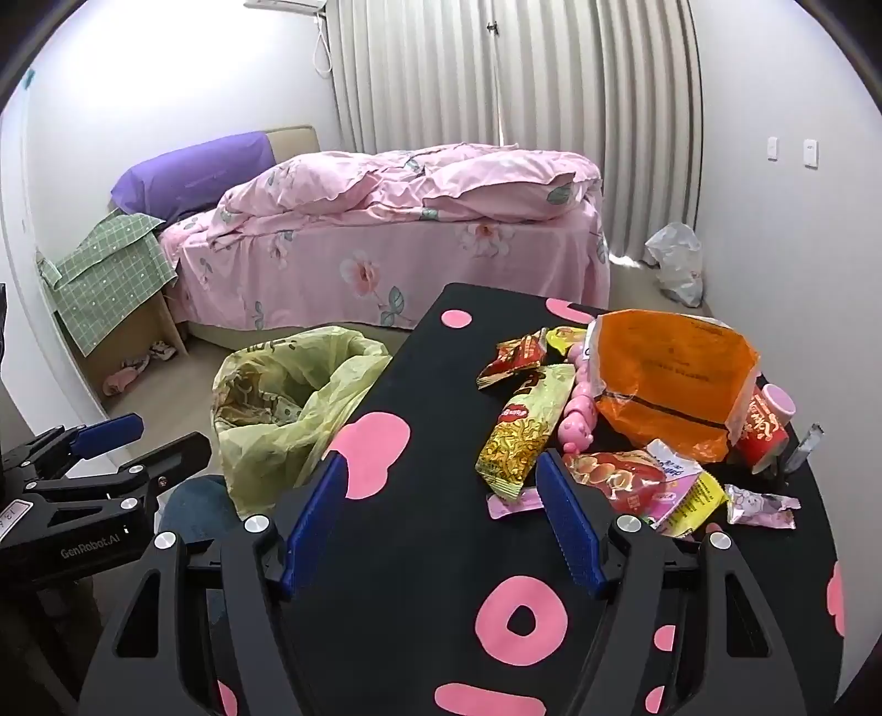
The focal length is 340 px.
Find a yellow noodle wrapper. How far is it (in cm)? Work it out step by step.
Position in the image: (525, 426)
Edges: (501, 413), (548, 437)
Apparent span = √((548 - 501)² + (437 - 413)²) = 53 px
Actual span ≈ 4.1 cm
Depth = focal length × actual span / apparent span = 340 × 4.1 / 53 = 26.3 cm
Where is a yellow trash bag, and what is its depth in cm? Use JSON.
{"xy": [283, 396], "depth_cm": 43.4}
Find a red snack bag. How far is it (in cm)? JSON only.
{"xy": [629, 478], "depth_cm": 19.1}
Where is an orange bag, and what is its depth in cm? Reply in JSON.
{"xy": [675, 379], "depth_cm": 23.3}
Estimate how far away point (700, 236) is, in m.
1.53
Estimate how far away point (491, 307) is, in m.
0.46
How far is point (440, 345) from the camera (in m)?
0.38
